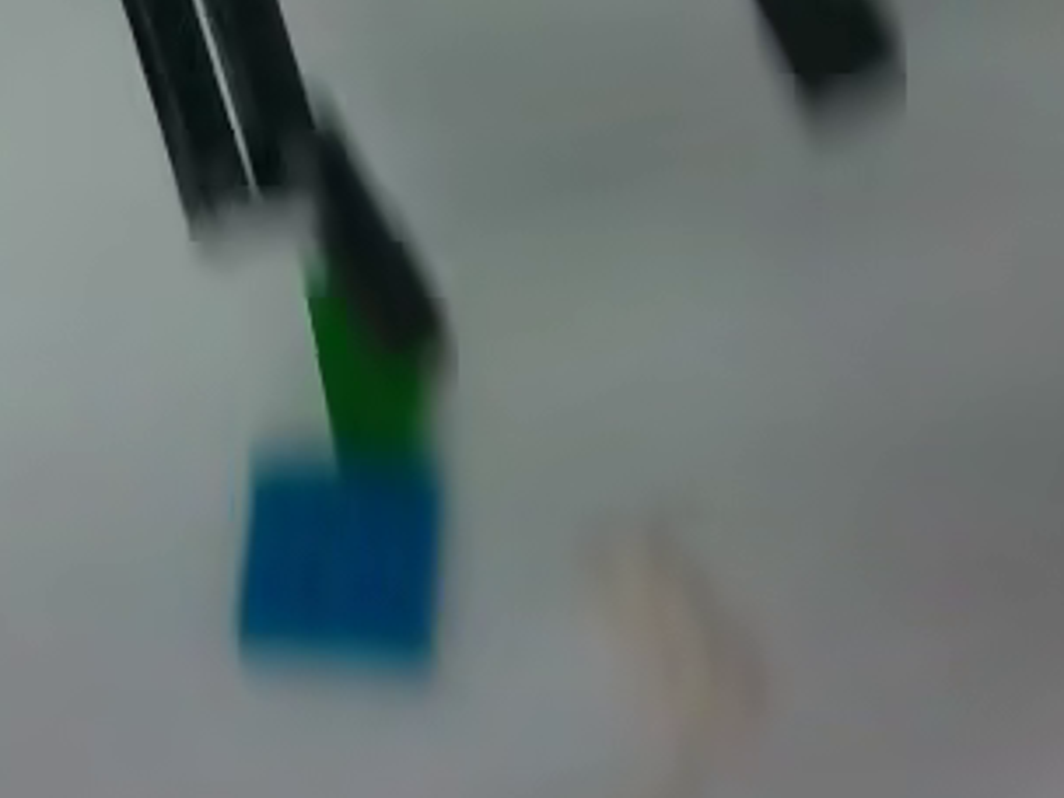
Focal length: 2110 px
- which way must the blue block @ 341,572 travel sideways to end up centred in the photo?
(A) left (B) right
- B
- Is the width of the blue block @ 341,572 small enough for fingers that open to 51 millimeters?
(A) Yes (B) No
- A
